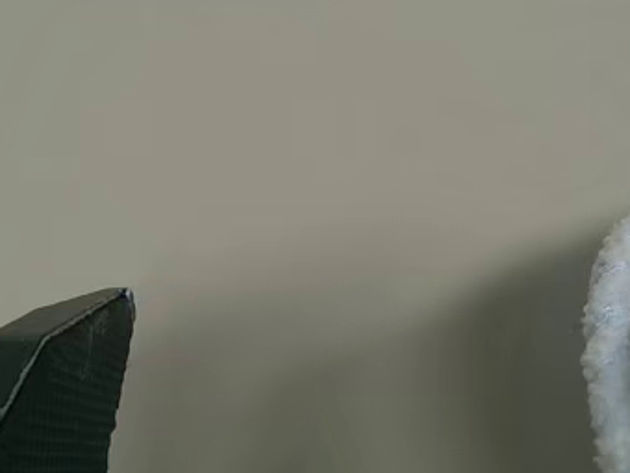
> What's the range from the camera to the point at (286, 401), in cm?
About 13.2 centimeters.
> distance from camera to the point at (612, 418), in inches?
About 3.6 inches.
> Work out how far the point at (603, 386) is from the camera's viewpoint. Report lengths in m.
About 0.093 meters.
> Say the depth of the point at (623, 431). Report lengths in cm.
About 9.0 centimeters.
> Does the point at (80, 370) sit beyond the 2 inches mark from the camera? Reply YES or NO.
YES.
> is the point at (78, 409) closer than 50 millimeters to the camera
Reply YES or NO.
NO.
